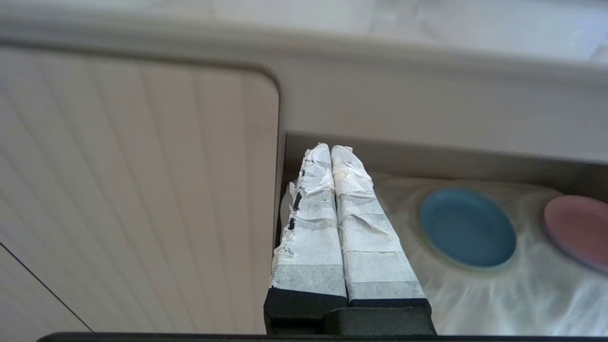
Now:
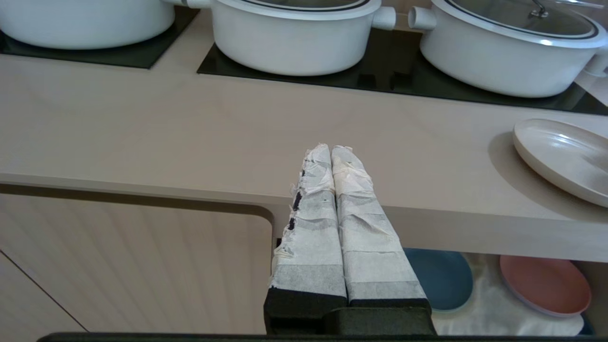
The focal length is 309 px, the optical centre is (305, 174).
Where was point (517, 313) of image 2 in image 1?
[569, 273]
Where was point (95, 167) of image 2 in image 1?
out of view
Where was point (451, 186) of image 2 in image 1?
[537, 33]
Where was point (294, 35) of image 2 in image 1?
out of view
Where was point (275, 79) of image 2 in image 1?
out of view
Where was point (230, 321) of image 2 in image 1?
[221, 269]
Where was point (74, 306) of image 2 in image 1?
[19, 245]
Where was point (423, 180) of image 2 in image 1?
[497, 25]
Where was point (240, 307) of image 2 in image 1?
[234, 245]
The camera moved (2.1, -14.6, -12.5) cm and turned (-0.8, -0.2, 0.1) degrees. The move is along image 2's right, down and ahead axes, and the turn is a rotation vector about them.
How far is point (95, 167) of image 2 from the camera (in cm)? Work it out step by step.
Match in image 1: out of view, so can't triangulate
Depth by eye ~ 34.9 cm
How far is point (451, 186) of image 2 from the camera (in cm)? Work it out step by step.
Match in image 1: (537, 33)
Lens distortion: small
With the camera's turn undone = (537, 33) rotated by (0.8, 0.2, -0.1) degrees = (540, 27)
Parallax in y = 27 - 186 = -159 px
Pixels from centre = 27 - 174 = -147 px
Depth = (focal length * move down - pixels from centre * move ahead) / parallax = (309 * (-14.6) - (-147) * (-12.5)) / (-159) = (-4511.4 - 1837.5) / (-159) = -6348.9 / (-159) = 39.9 cm
